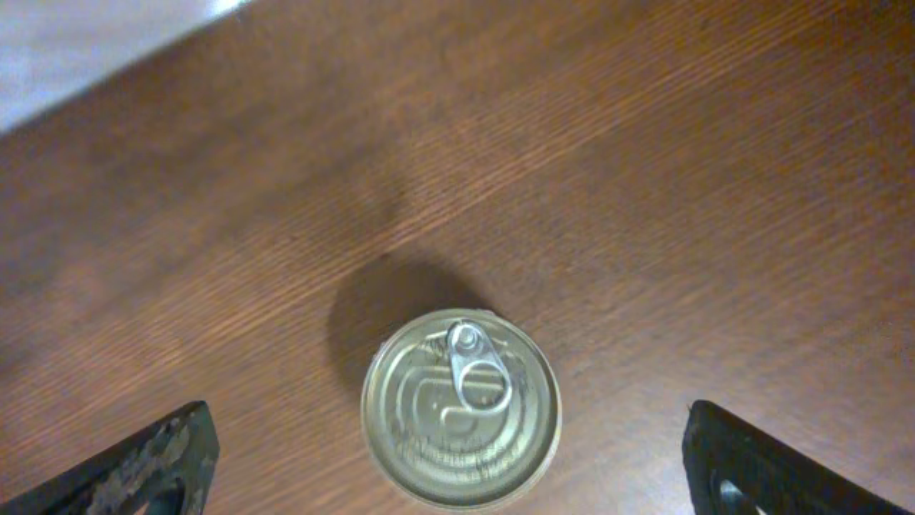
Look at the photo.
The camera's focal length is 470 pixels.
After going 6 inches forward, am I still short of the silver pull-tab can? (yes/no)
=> No.
